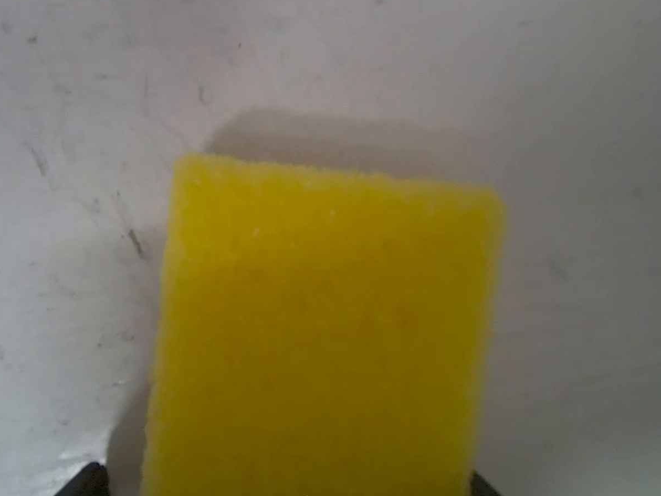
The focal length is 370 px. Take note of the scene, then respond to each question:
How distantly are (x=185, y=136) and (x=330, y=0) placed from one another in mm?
46

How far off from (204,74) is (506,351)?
0.10 meters

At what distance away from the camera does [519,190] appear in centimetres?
10.0

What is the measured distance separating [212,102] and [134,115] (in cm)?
1.9

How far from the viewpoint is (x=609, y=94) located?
0.334ft

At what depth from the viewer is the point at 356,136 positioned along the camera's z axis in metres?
0.09

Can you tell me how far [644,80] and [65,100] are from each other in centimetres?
13.9

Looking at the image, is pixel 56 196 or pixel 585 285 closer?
pixel 56 196

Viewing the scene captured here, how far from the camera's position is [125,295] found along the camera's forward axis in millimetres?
87

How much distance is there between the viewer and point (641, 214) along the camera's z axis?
0.10m

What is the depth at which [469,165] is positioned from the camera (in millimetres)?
98

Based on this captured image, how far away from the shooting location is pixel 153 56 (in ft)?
0.28

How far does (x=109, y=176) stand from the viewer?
3.33 inches

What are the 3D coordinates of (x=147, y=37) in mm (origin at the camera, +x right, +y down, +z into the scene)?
(-44, -47, 85)

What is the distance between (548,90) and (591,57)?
1.2cm

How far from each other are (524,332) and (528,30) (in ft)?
0.23

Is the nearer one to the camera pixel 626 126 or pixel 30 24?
pixel 30 24

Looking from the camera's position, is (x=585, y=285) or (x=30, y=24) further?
(x=585, y=285)

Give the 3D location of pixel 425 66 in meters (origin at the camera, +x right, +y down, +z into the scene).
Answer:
(0.022, -0.040, 0.095)

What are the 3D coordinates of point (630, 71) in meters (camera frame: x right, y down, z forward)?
(0.070, -0.039, 0.102)

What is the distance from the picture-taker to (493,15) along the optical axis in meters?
0.10
